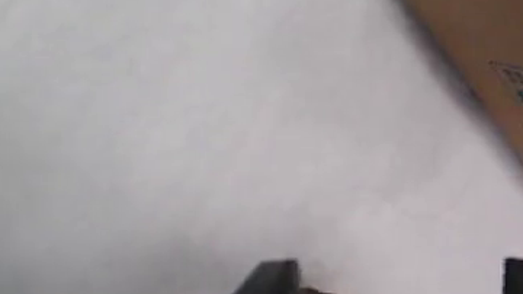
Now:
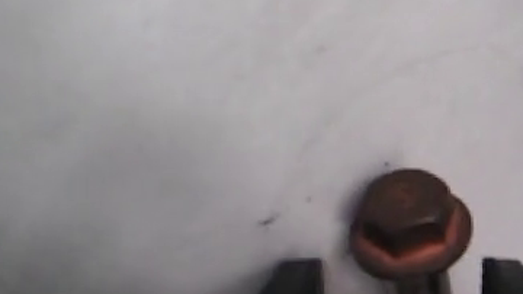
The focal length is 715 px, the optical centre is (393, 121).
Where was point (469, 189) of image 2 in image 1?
[359, 282]
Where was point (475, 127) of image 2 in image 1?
[352, 240]
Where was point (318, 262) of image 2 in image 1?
on the gripper
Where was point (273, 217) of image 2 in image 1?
out of view
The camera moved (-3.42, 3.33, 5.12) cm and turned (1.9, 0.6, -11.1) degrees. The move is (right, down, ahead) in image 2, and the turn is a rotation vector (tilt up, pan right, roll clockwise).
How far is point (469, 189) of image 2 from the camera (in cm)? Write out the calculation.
Match in image 1: (359, 282)
Lens distortion: small
With the camera's turn undone = (359, 282) rotated by (-1.9, -0.6, 11.1) degrees = (318, 297)
Parallax in x = 318 − 469 = -151 px
Pixels from centre = 318 − 393 = -75 px
Depth = (focal length × move right − pixels from centre × move ahead) / parallax = (715 × (-3.42) − (-75) × 5.12) / (-151) = (-2445.3 − (-384)) / (-151) = -2061.3 / (-151) = 13.7 cm
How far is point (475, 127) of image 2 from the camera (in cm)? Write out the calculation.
Match in image 1: (352, 240)
Lens distortion: small
With the camera's turn undone = (352, 240) rotated by (-1.9, -0.6, 11.1) degrees = (320, 254)
Parallax in x = 320 − 475 = -155 px
Pixels from centre = 320 − 393 = -73 px
Depth = (focal length × move right − pixels from centre × move ahead) / parallax = (715 × (-3.42) − (-73) × 5.12) / (-155) = (-2445.3 − (-373.76)) / (-155) = -2071.54 / (-155) = 13.4 cm
